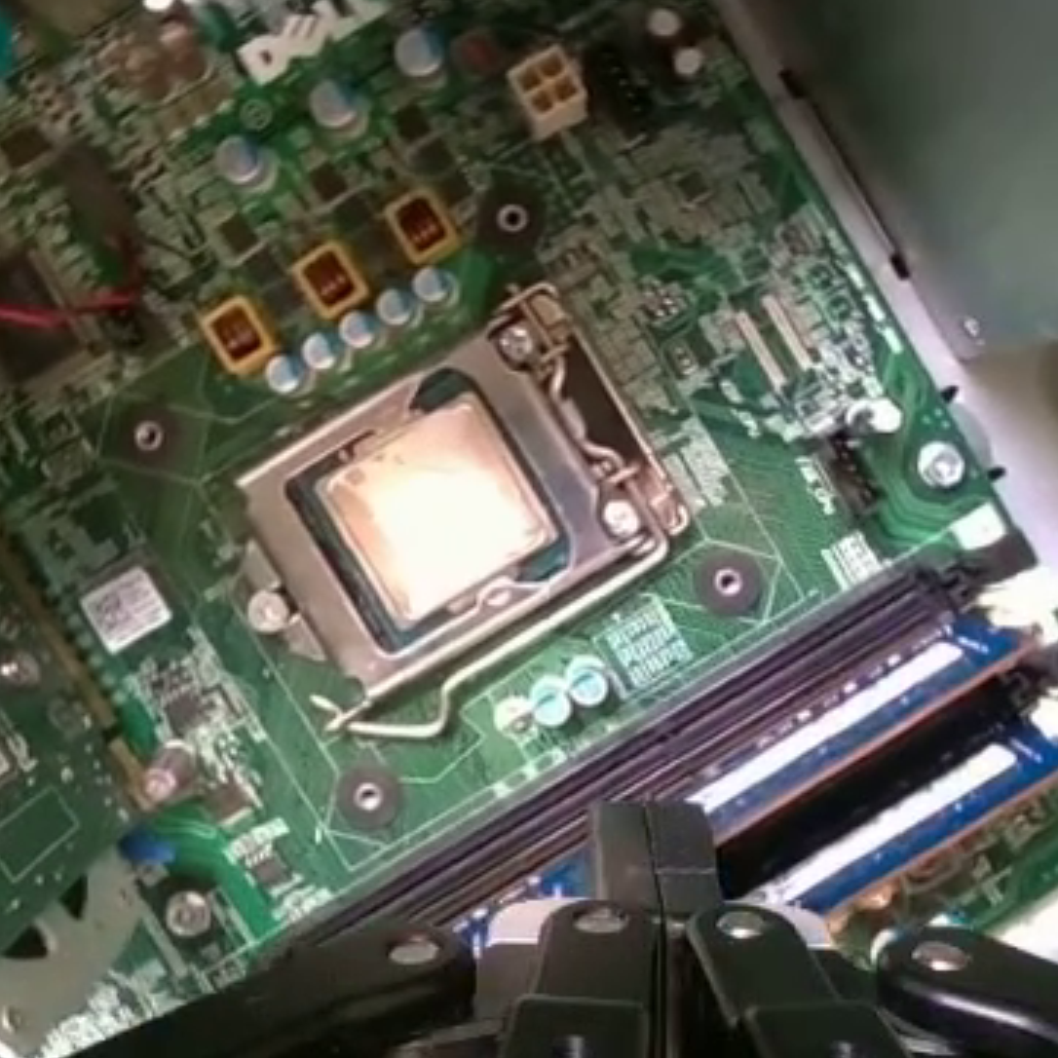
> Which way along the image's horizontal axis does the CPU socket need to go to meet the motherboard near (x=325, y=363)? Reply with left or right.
Left
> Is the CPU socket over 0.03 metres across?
Yep
